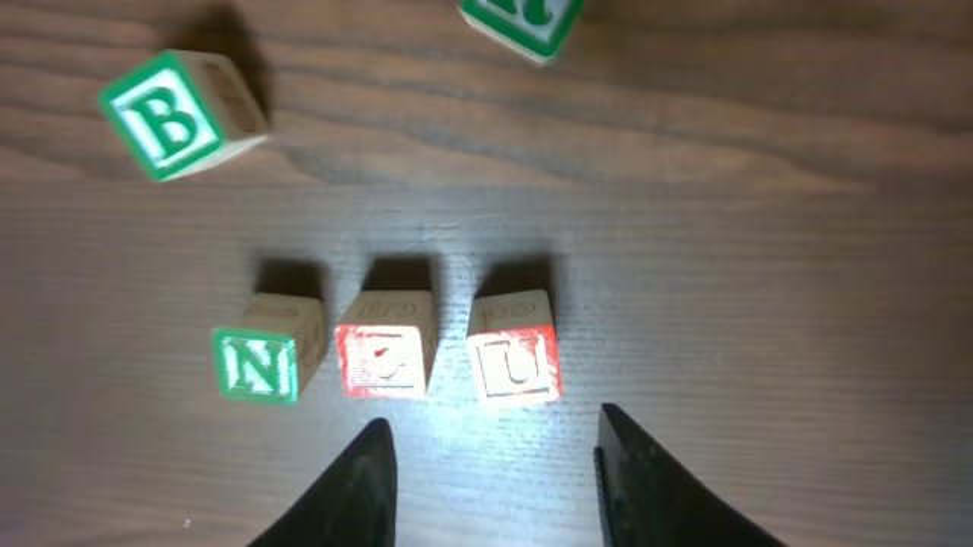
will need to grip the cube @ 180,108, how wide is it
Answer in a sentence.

The cube @ 180,108 is approximately 4.1 centimeters in width.

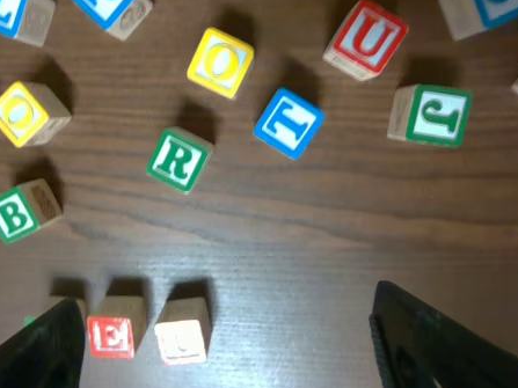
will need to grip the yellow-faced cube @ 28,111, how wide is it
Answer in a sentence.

The yellow-faced cube @ 28,111 is approximately 4.0 centimeters in width.

